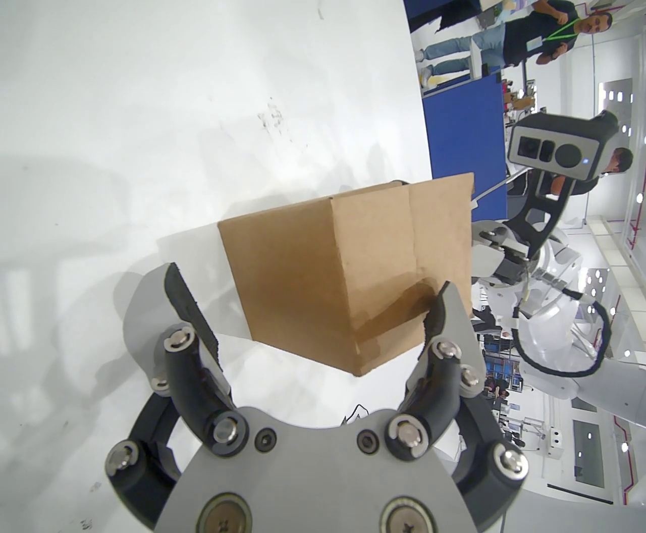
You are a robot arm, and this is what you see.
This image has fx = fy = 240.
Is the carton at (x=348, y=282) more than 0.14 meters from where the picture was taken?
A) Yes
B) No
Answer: B)
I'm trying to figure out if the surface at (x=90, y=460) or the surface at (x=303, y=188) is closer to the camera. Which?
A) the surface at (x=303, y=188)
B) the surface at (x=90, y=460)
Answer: B)
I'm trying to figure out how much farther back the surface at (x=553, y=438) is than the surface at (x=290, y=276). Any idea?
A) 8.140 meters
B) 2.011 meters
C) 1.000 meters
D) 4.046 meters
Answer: D)
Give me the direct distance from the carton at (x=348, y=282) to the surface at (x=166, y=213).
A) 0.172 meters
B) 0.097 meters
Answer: B)
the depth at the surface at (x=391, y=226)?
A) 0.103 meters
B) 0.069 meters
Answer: A)
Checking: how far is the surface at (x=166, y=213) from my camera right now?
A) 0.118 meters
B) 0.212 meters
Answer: A)
